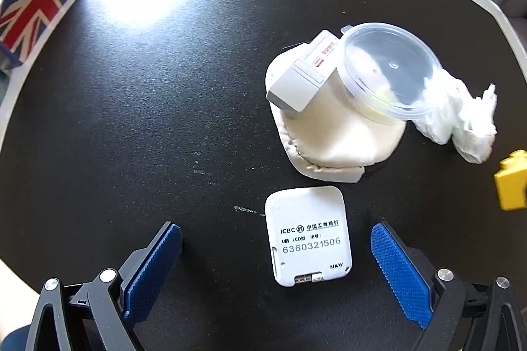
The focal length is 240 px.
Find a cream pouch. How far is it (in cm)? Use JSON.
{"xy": [336, 143], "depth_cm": 11.1}
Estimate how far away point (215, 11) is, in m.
0.15
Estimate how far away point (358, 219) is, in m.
0.12
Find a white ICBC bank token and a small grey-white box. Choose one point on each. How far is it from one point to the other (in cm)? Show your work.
White ICBC bank token: at (307, 242), depth ≈ 10.6 cm
Small grey-white box: at (305, 78), depth ≈ 10.9 cm
Difference across the image ≈ 7.9 cm
Depth difference = 10.9 − 10.6 = 0.3 cm
Straight-line distance = √(difference across the image² + depth difference²) = √(7.9² + 0.3²) = 7.9 cm
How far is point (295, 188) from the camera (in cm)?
12.1
